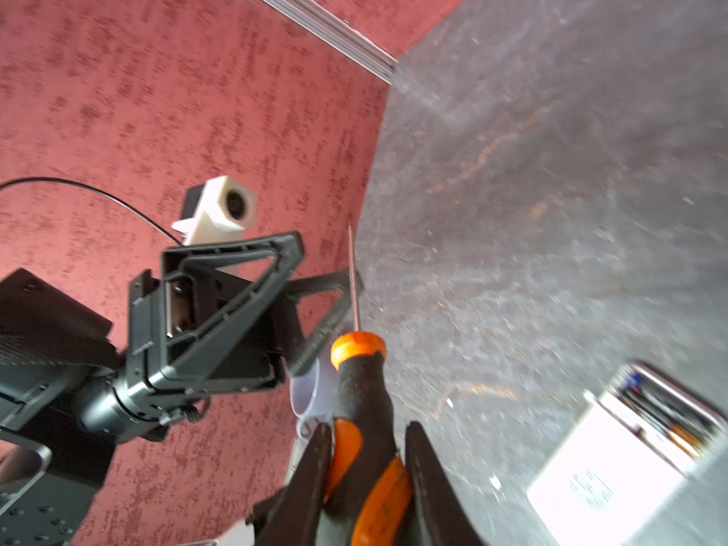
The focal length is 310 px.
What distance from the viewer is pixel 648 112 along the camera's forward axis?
0.791ft

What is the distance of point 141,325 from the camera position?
0.156 meters

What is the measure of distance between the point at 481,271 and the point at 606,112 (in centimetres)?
17.4

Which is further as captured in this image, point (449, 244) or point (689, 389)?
point (449, 244)

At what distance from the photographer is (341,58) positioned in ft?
2.192

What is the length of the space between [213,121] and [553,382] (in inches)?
25.03

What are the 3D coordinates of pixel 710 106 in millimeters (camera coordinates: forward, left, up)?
(210, -240, 108)

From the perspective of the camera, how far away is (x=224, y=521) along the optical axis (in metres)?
0.630

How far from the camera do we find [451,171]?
428mm

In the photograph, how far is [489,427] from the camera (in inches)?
11.93

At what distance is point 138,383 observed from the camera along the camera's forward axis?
0.146 metres

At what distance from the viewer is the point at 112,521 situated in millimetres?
540

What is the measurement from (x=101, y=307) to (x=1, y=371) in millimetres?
415

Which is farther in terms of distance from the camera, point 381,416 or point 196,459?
point 196,459

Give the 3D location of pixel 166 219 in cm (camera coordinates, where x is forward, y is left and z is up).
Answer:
(53.8, 34.8, 9.0)

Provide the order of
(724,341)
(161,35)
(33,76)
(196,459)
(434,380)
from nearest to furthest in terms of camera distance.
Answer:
(724,341) < (434,380) < (33,76) < (161,35) < (196,459)

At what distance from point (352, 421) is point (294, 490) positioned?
0.023 m

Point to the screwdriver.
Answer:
[360, 378]
